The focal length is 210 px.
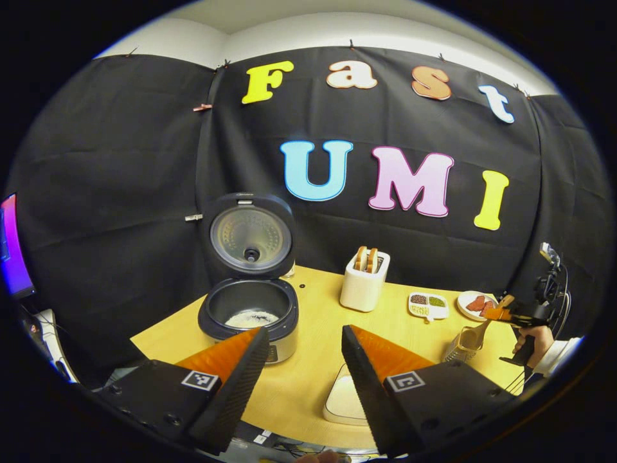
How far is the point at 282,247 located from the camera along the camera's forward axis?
1.673 feet

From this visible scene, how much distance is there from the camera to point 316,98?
0.786 meters

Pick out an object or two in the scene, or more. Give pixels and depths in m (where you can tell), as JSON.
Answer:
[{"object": "rice cooker", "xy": [248, 315], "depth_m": 0.508}, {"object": "white toaster", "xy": [365, 285], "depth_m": 0.609}, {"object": "clear ribbed container", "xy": [458, 350]}]

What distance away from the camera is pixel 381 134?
74.8 cm

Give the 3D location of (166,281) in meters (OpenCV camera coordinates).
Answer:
(-0.754, 0.298, 0.875)

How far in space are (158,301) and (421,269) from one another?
1.339 m

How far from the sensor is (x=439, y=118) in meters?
0.622

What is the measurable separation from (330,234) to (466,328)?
724 mm

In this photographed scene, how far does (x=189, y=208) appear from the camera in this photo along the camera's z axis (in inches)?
39.37

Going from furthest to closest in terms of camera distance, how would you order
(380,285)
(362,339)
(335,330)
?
(380,285), (335,330), (362,339)

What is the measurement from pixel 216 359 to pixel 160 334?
22.63 inches

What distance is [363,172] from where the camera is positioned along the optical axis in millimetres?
823

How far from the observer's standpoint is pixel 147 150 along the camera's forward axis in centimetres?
68.7

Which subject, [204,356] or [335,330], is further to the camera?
[335,330]

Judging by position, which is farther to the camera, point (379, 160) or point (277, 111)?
point (277, 111)

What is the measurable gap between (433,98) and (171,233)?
4.857ft

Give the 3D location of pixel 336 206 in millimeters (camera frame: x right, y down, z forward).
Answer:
(125, -126, 909)

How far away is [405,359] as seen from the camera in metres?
0.084
